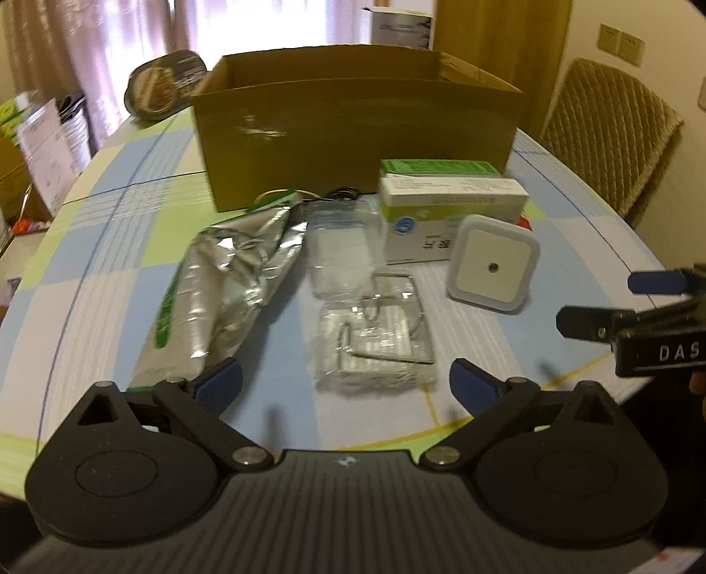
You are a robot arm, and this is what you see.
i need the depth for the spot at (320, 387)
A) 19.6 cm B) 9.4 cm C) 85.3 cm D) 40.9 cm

A

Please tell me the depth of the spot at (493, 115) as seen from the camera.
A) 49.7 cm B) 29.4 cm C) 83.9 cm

B

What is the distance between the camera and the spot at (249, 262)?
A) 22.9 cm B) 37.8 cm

A

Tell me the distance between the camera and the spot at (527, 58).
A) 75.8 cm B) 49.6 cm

A

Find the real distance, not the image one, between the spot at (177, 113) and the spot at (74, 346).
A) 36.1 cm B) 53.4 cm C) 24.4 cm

B

